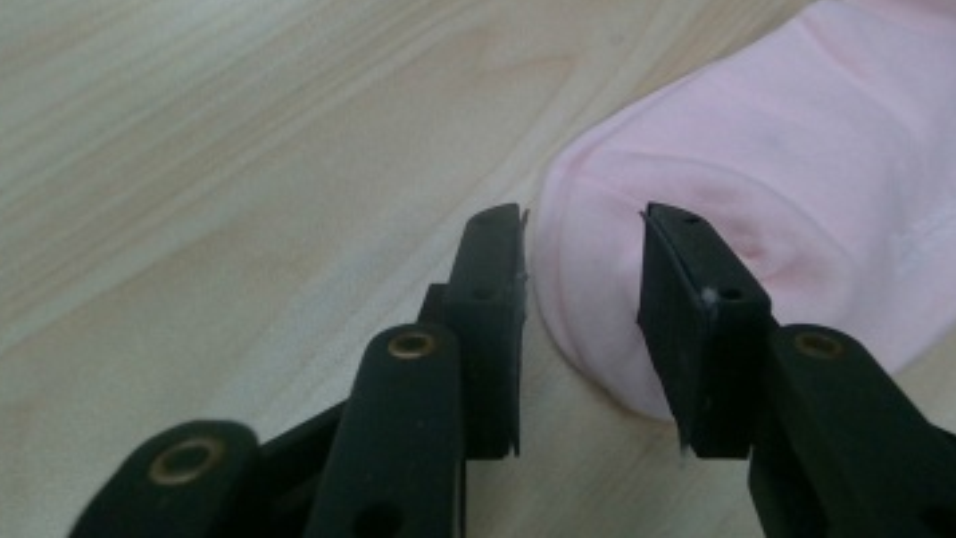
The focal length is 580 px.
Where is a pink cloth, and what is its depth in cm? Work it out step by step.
Position in the image: (877, 148)
Endpoints: (740, 52), (940, 333)
Apparent span = sqrt((940 - 740)**2 + (333 - 52)**2) = 345 px
True span ~ 7.9 cm
Distance from the camera = focal length * true span / apparent span = 580 * 7.9 / 345 = 13.3 cm
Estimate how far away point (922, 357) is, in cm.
11.8
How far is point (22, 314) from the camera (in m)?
0.11
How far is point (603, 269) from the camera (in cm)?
10.7
